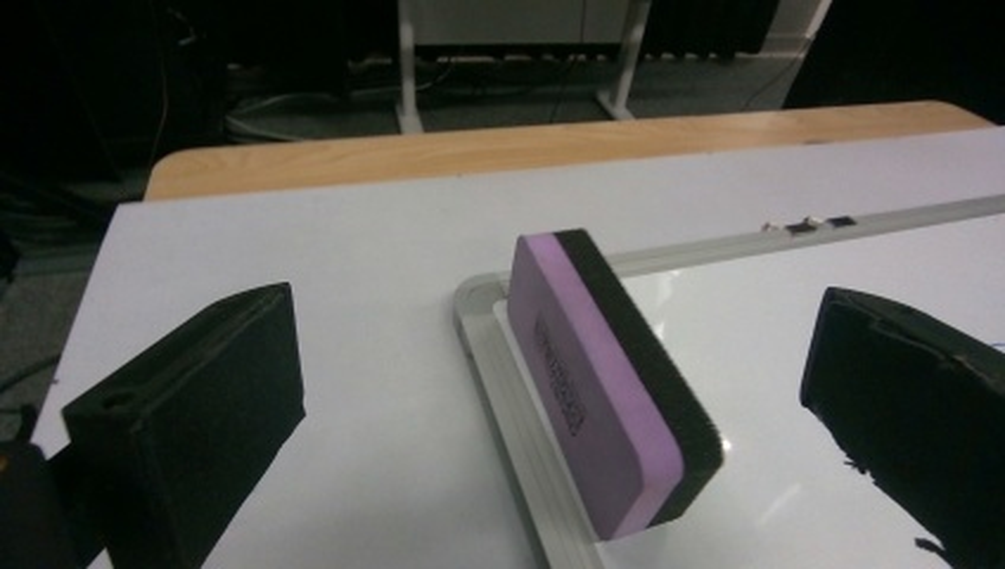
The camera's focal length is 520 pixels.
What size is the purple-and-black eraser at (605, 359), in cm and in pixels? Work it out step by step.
True span ≈ 10.6 cm
Edge pixels: (555, 234), (670, 517)
Span in pixels = √((670 - 555)² + (517 - 234)²) = 305 px
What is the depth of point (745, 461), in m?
0.196
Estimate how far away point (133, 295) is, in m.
0.240
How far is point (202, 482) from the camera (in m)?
0.064
